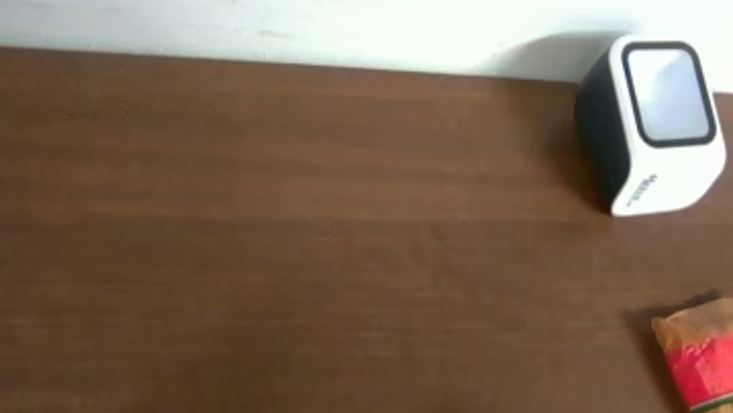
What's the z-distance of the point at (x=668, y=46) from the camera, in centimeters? Depth: 52.1 centimeters.
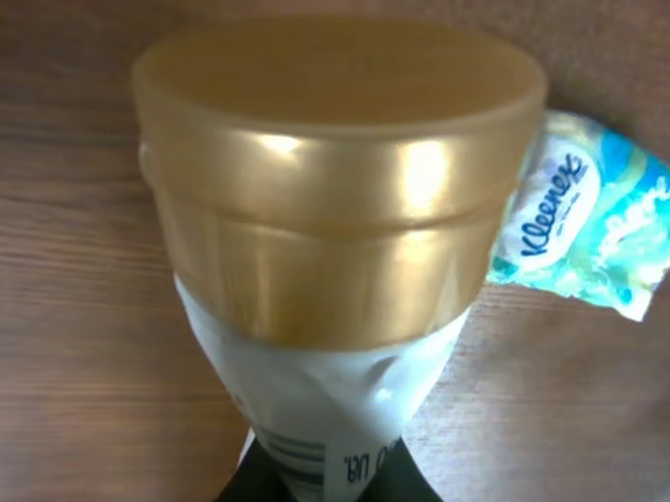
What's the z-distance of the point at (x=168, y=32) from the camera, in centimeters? Depth: 11.8 centimeters.
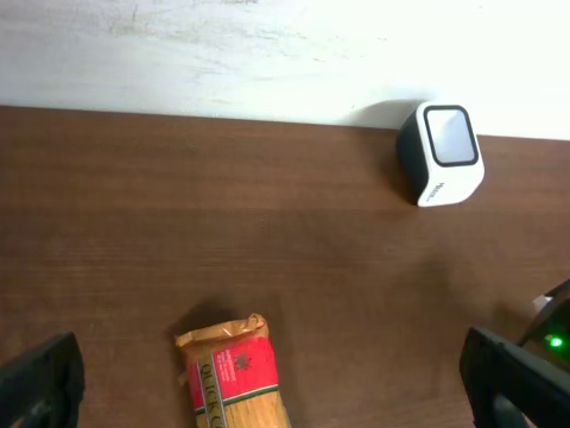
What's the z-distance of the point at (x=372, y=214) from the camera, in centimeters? Depth: 51.7 centimeters.
